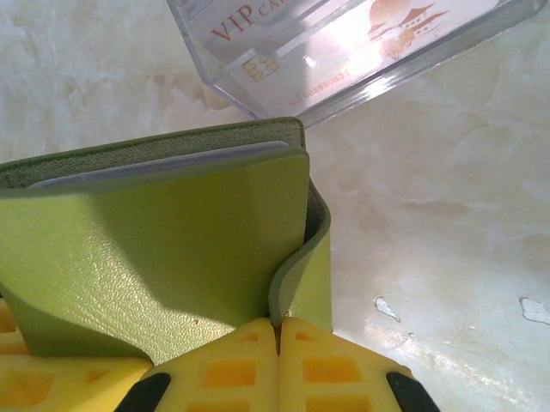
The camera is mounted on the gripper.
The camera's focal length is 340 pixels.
Query: How much is the distance from the spot at (518, 247) to the spot at (432, 136) in mm?
Result: 49 mm.
Query: camera to the covers seen at (155, 249) distance pls
(Unit: mm)
Result: 73 mm.
Query: the depth at the spot at (486, 206) in mm?
Result: 119 mm.
Query: Please tell me the depth of the spot at (159, 96) as seen from the camera. (Unit: mm)
Result: 197 mm.
Query: Is the spot at (89, 347) nearer the camera than the spot at (308, 42) is?
Result: Yes.
